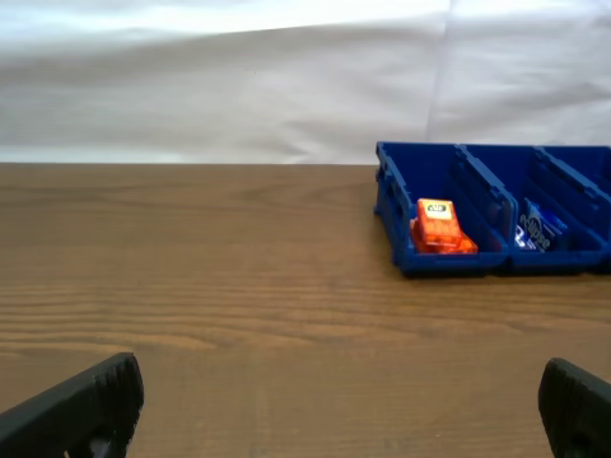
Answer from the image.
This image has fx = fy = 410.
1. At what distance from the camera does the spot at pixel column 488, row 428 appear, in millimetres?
263
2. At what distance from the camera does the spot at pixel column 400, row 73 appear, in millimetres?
538
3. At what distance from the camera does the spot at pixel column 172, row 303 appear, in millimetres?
361
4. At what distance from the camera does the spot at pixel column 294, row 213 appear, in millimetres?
500
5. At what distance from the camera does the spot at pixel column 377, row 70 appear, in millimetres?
537
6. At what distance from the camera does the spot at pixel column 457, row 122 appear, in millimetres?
577
